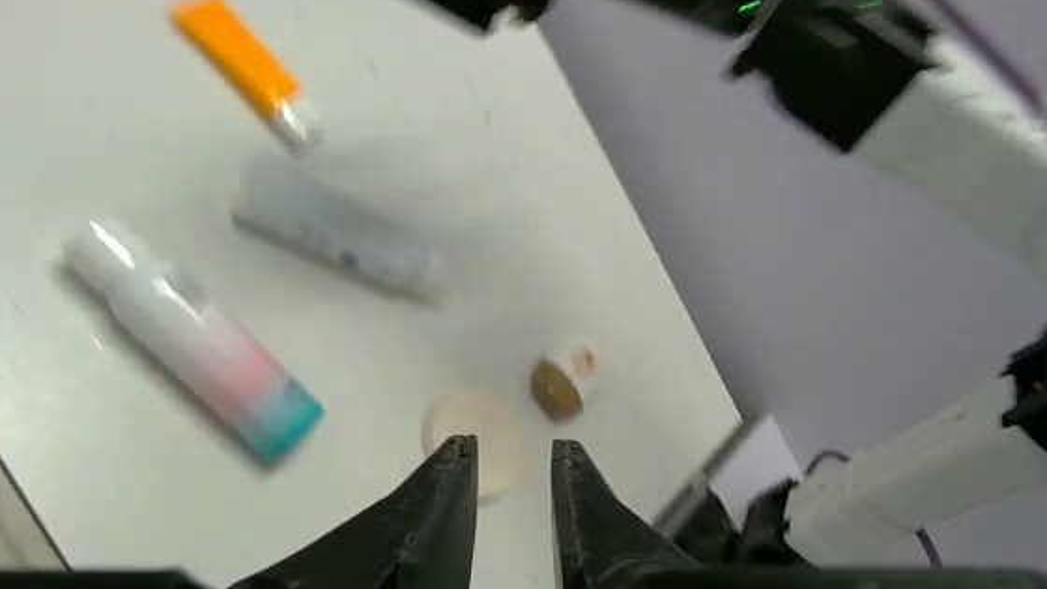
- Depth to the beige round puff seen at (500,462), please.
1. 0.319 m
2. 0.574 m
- 2. 0.574 m
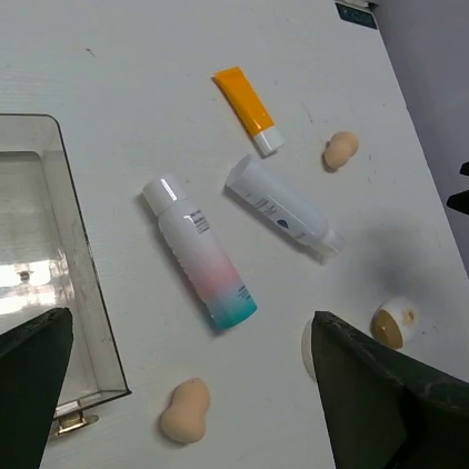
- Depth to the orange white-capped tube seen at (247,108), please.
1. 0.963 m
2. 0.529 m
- 2. 0.529 m
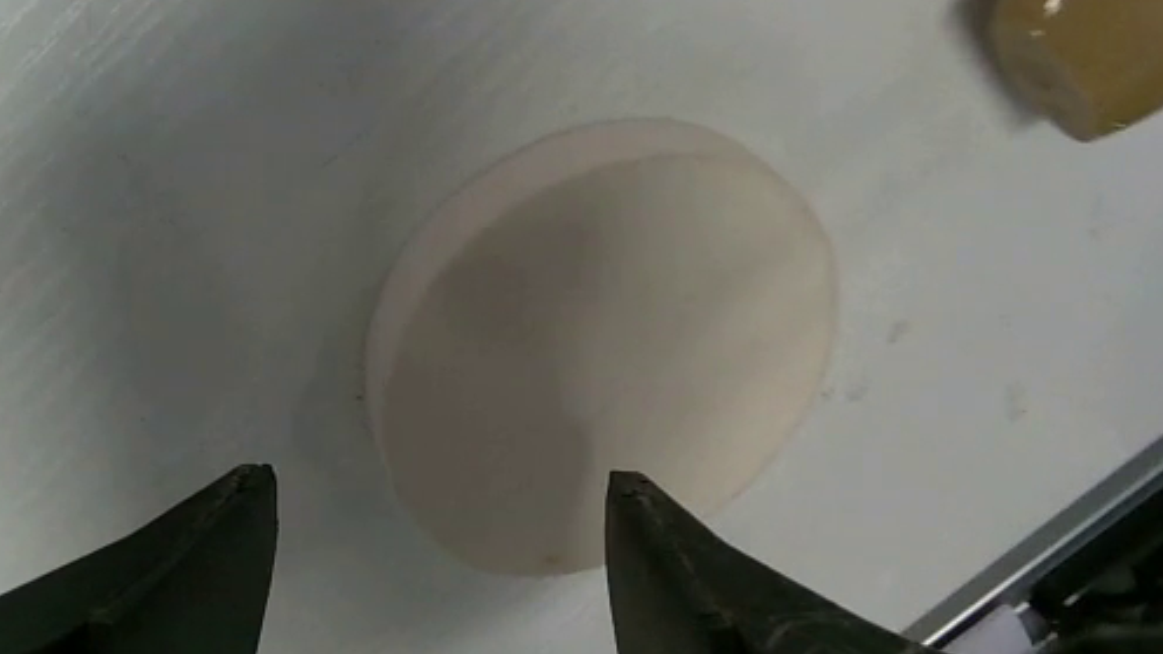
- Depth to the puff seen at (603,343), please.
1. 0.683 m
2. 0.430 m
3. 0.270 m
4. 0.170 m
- 4. 0.170 m
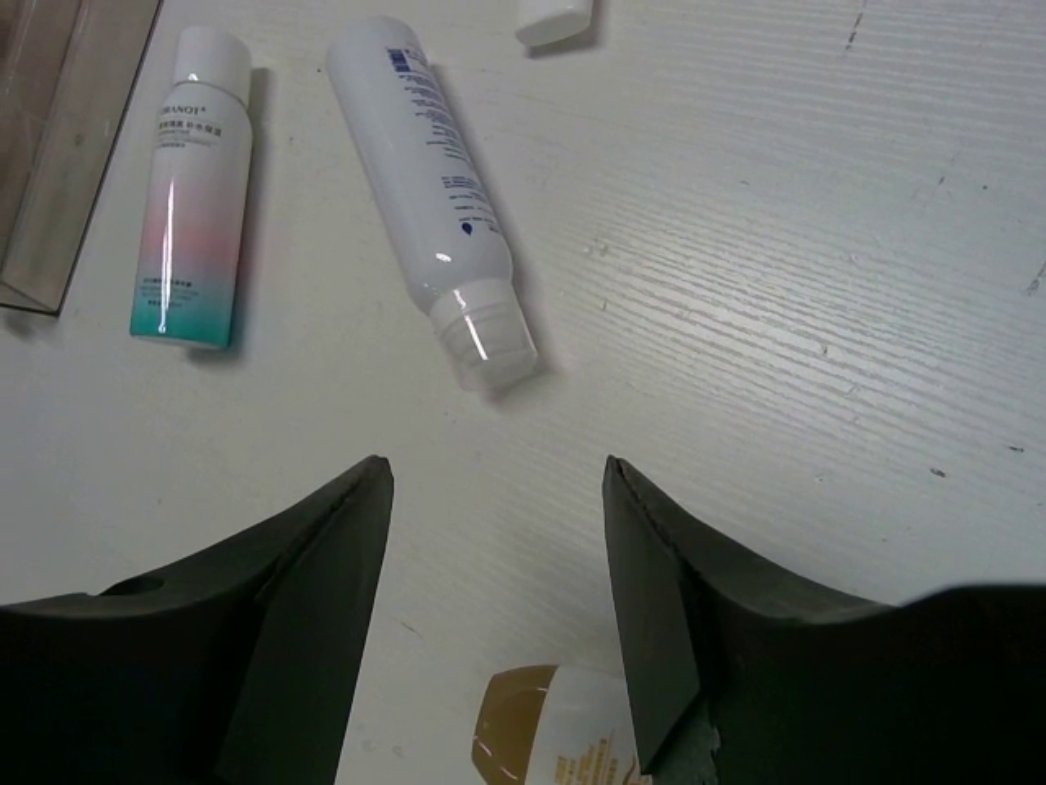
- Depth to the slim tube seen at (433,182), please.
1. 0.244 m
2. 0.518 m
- 1. 0.244 m
